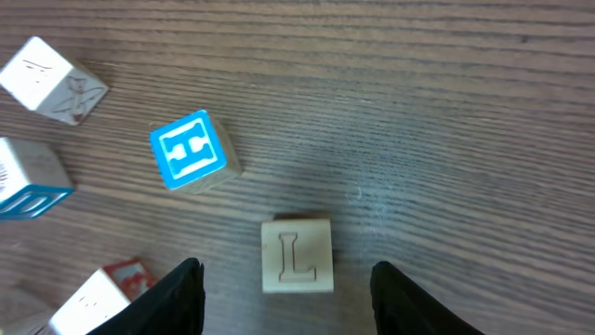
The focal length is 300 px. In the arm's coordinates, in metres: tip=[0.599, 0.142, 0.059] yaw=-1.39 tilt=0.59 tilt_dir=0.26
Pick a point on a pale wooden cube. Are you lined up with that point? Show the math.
Pale wooden cube: at (48, 82)
Spot straight below the gripper: (298, 261)
Gap right in the picture ≈ -0.127 m
Gap up in the picture ≈ 0.084 m
Picture right, in the arm's axes = (cos(yaw), sin(yaw)) = (cos(-1.39), sin(-1.39)) = (0.180, -0.984)
Picture up, in the arm's axes = (-sin(yaw), cos(yaw)) = (0.984, 0.180)
Move = gap right × picture right + gap up × picture up = -0.127 × (0.180, -0.984) + 0.084 × (0.984, 0.180) = (0.060, 0.140) m
Goal = tip + move = (0.599, 0.142) + (0.060, 0.140) = (0.659, 0.282) m
Length of the move = √(0.060² + 0.140²) = 0.152 m
Lined up (within 0.02 m)? 0.152 ≥ 0.02, so no
